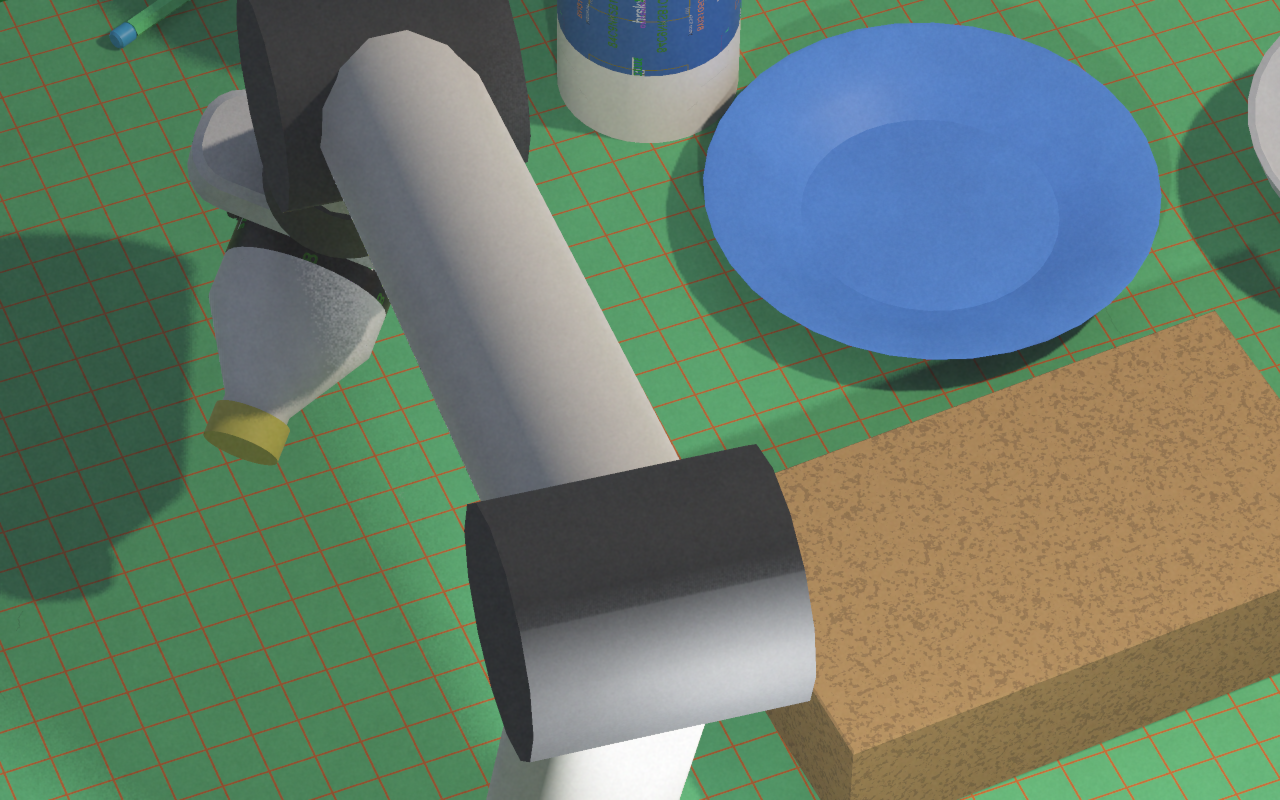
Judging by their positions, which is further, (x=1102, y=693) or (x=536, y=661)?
(x=1102, y=693)

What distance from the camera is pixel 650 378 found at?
222.3 cm

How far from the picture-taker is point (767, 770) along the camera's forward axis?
2.097m

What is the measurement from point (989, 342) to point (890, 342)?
3.9 centimetres

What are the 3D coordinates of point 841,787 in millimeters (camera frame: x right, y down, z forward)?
(75, 143, 2059)

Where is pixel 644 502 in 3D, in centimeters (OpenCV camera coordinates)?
(0.1, 2.9, 159.5)

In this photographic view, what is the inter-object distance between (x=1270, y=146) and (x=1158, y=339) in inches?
5.57

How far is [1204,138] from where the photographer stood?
2312 millimetres

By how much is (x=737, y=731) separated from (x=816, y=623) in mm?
63

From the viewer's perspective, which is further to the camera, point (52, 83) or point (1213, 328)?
point (52, 83)

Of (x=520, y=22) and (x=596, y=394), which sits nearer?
(x=596, y=394)

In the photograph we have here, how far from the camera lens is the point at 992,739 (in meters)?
2.069

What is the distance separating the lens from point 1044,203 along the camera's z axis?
2281 mm

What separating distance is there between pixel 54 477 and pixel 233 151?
0.216 m

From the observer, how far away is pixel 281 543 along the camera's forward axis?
2.165 meters

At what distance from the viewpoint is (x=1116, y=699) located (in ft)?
6.853

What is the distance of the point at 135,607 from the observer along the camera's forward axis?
2144 mm
